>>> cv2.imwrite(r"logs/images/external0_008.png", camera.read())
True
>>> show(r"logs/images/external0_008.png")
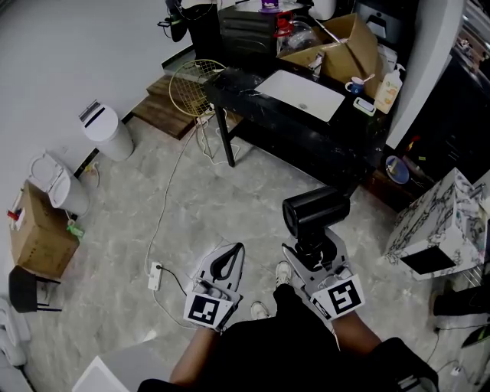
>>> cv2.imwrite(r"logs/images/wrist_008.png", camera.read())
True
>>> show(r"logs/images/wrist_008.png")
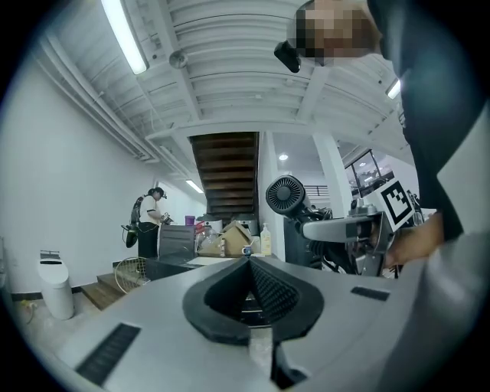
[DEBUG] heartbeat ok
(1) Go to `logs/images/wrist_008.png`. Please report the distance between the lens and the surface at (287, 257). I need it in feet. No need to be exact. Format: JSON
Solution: {"value_ft": 4}
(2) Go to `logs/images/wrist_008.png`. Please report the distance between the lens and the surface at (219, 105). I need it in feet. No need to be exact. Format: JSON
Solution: {"value_ft": 5}
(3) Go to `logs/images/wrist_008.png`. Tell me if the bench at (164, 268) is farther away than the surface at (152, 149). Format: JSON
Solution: {"value": false}
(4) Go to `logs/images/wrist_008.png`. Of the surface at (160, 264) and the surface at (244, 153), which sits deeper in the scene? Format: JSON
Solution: {"value": "surface at (244, 153)"}
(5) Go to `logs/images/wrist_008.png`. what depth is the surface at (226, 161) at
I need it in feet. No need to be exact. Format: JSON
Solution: {"value_ft": 8}
